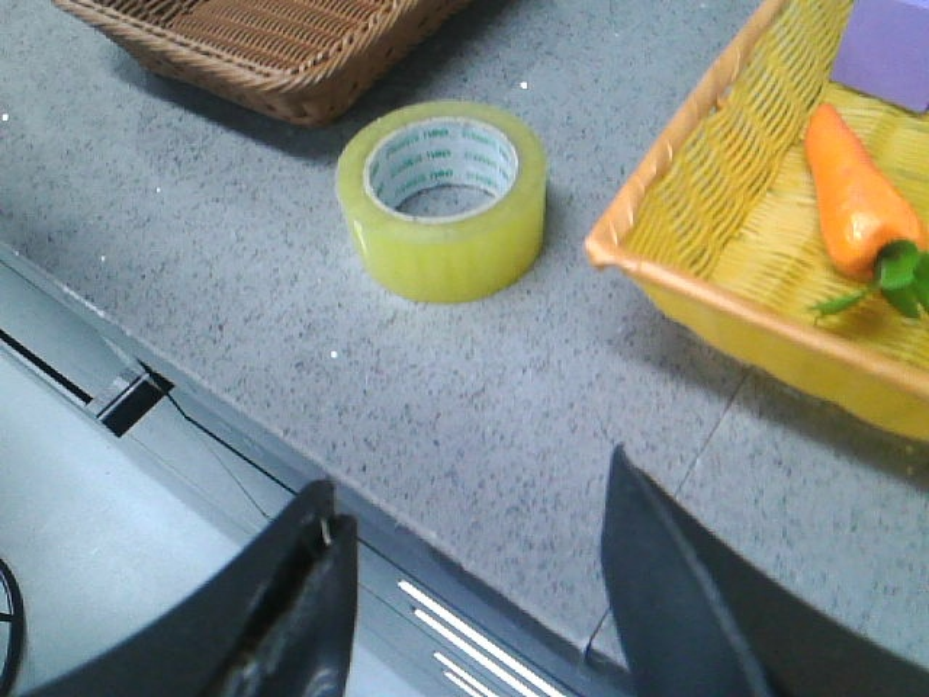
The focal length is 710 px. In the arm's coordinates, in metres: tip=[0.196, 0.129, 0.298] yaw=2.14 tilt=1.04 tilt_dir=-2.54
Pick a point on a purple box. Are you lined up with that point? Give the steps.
Purple box: at (881, 61)
Going straight down, the gripper lands: below the image
Gap right in the image ≈ 0.234 m
Gap up in the image ≈ 0.337 m
Image right, in the arm's axes = (cos(yaw), sin(yaw)) = (cos(2.14), sin(2.14)) = (-0.539, 0.842)
Image up, in the arm's axes = (-sin(yaw), cos(yaw)) = (-0.842, -0.539)
Move = gap right × image right + gap up × image up = 0.234 × (-0.539, 0.842) + 0.337 × (-0.842, -0.539) = (-0.410, 0.015) m
New position = tip + move = (0.196, 0.129) + (-0.410, 0.015) = (-0.214, 0.144) m
Distance to move = √((-0.410)² + 0.015²) = 0.410 m
Lined up (within 0.02 m)? 0.410 ≥ 0.02, so no
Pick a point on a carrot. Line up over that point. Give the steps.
Carrot: at (876, 238)
Going straight down, the gripper lands: below the image
Gap right in the image ≈ 0.174 m
Gap up in the image ≈ 0.187 m
Image right, in the arm's axes = (cos(yaw), sin(yaw)) = (cos(2.14), sin(2.14)) = (-0.539, 0.842)
Image up, in the arm's axes = (-sin(yaw), cos(yaw)) = (-0.842, -0.539)
Move = gap right × image right + gap up × image up = 0.174 × (-0.539, 0.842) + 0.187 × (-0.842, -0.539) = (-0.251, 0.046) m
New position = tip + move = (0.196, 0.129) + (-0.251, 0.046) = (-0.055, 0.175) m
Distance to move = √((-0.251)² + 0.046²) = 0.255 m
Lined up before moving (within 0.02 m)? 0.255 ≥ 0.02, so no
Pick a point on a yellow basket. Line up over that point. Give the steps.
Yellow basket: at (711, 225)
Going straight down, the gripper lands: below the image
Gap right in the image ≈ 0.113 m
Gap up in the image ≈ 0.220 m
Image right, in the arm's axes = (cos(yaw), sin(yaw)) = (cos(2.14), sin(2.14)) = (-0.539, 0.842)
Image up, in the arm's axes = (-sin(yaw), cos(yaw)) = (-0.842, -0.539)
Move = gap right × image right + gap up × image up = 0.113 × (-0.539, 0.842) + 0.220 × (-0.842, -0.539) = (-0.246, -0.023) m
New position = tip + move = (0.196, 0.129) + (-0.246, -0.023) = (-0.050, 0.106) m
Distance to move = √((-0.246)² + (-0.023)²) = 0.247 m
Lined up before moving (within 0.02 m)? 0.247 ≥ 0.02, so no
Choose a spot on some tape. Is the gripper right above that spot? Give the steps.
Tape: at (459, 257)
Going straight down, the gripper lands: below the image
Gap right in the image ≈ -0.014 m
Gap up in the image ≈ 0.206 m
Image right, in the arm's axes = (cos(yaw), sin(yaw)) = (cos(2.14), sin(2.14)) = (-0.539, 0.842)
Image up, in the arm's axes = (-sin(yaw), cos(yaw)) = (-0.842, -0.539)
Move = gap right × image right + gap up × image up = -0.014 × (-0.539, 0.842) + 0.206 × (-0.842, -0.539) = (-0.166, -0.123) m
New position = tip + move = (0.196, 0.129) + (-0.166, -0.123) = (0.030, 0.006) m
Distance to move = √((-0.166)² + (-0.123)²) = 0.207 m
Lined up (within 0.02 m)? 0.207 ≥ 0.02, so no
